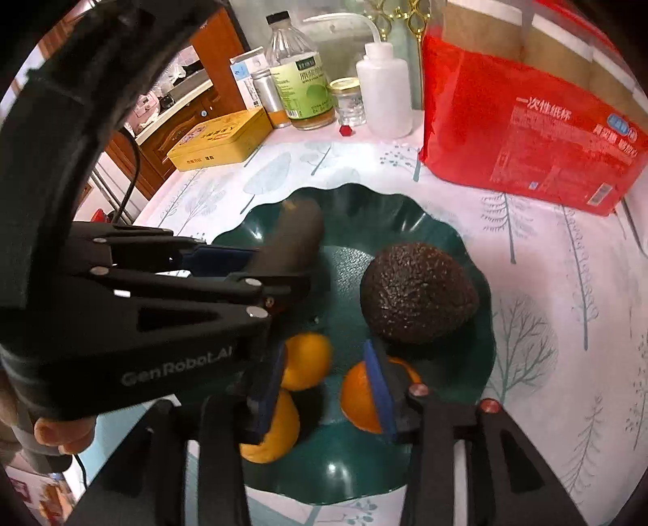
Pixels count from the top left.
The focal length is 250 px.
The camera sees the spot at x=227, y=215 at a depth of 27.1 cm.
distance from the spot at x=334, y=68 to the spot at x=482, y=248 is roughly 30.8 cm
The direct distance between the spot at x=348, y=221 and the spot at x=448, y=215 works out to 9.4 cm.
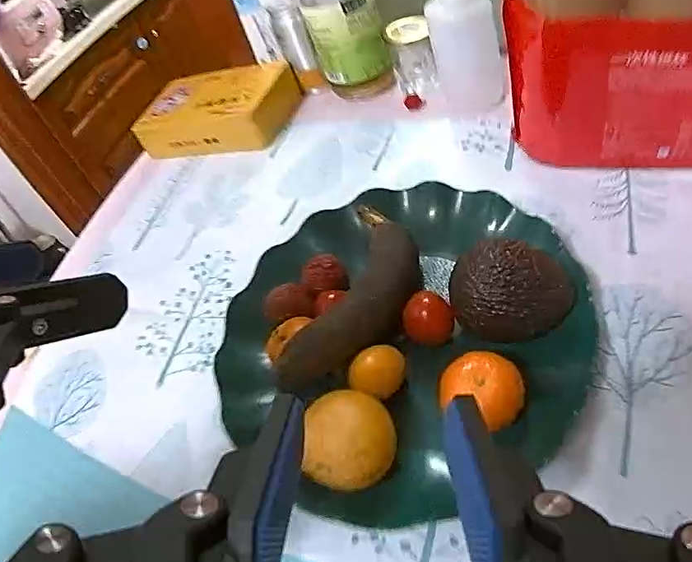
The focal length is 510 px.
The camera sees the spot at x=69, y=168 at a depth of 115.0 cm.
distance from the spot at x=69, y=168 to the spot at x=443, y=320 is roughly 120.6 cm
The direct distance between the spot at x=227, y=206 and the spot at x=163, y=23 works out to 131.1 cm.
